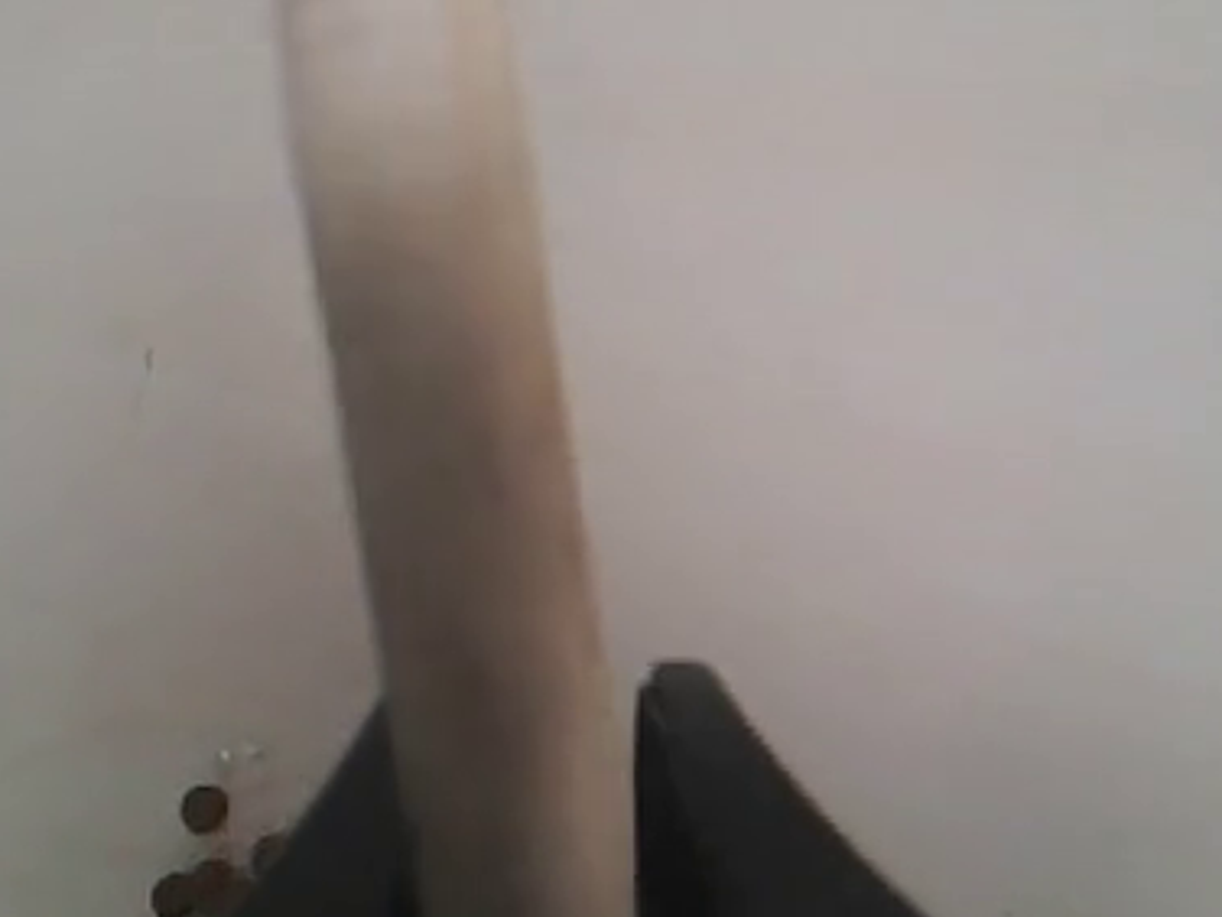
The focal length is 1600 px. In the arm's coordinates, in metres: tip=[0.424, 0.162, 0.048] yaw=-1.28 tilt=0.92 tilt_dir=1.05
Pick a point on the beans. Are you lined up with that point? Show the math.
Beans: at (190, 876)
Going straight down, the gripper lands at: (987, 796)
Gap right in the image ≈ -0.139 m
Gap up in the image ≈ -0.016 m
Image right, in the arm's axes = (cos(yaw), sin(yaw)) = (cos(-1.28), sin(-1.28)) = (0.287, -0.958)
Image up, in the arm's axes = (-sin(yaw), cos(yaw)) = (0.958, 0.287)
Move = gap right · image right + gap up · image up = -0.139 · (0.287, -0.958) + (-0.016) · (0.958, 0.287) = (-0.055, 0.129) m
Goal = tip + move = (0.424, 0.162) + (-0.055, 0.129) = (0.369, 0.291) m
Distance to move = √((-0.055)² + 0.129²) = 0.140 m
Lined up (within 0.02 m)? 0.140 ≥ 0.02, so no
